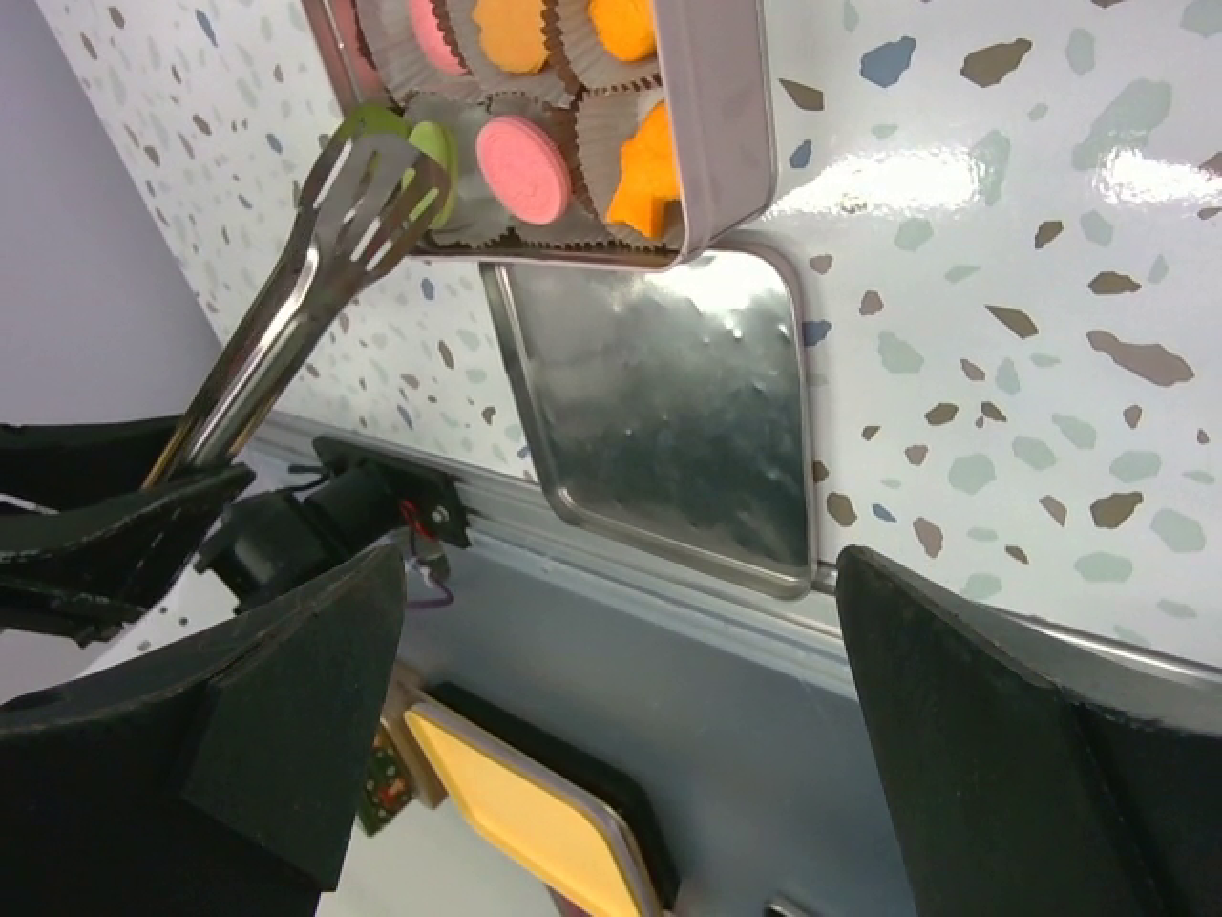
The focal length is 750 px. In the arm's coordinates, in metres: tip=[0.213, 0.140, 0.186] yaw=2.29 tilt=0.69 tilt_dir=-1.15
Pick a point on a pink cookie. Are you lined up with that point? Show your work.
Pink cookie: pixel (524, 167)
Where the gripper would land if lowered vertically: (946, 261)
Error right in the image: about -0.155 m
Error up in the image: about 0.014 m
Image right, in the arm's axes = (cos(yaw), sin(yaw)) = (cos(2.29), sin(2.29)) = (-0.659, 0.752)
Image up, in the arm's axes = (-sin(yaw), cos(yaw)) = (-0.752, -0.659)
Move = error right * image right + error up * image up = -0.155 * (-0.659, 0.752) + 0.014 * (-0.752, -0.659) = (0.092, -0.126) m
New position = tip + move = (0.213, 0.140) + (0.092, -0.126) = (0.305, 0.014) m
Length of the move = sqrt(0.092^2 + (-0.126)^2) = 0.156 m
Lined up (within 0.02 m)? 0.156 >= 0.02, so no
